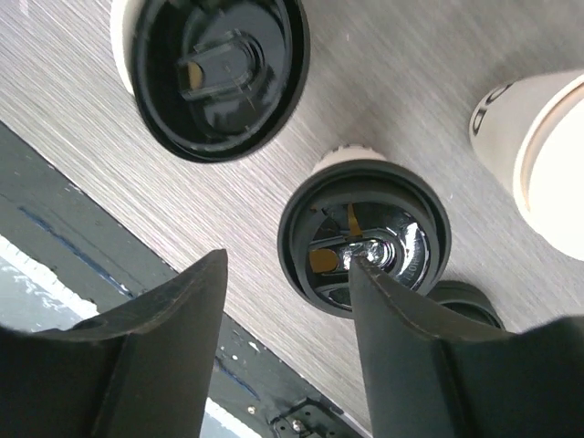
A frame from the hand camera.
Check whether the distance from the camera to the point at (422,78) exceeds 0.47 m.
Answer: no
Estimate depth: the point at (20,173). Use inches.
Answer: 12.7 in
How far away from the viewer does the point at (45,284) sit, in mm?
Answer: 370 mm
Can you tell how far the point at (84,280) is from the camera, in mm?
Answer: 362 mm
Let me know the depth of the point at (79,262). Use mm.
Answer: 353 mm
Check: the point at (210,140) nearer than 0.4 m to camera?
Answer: yes
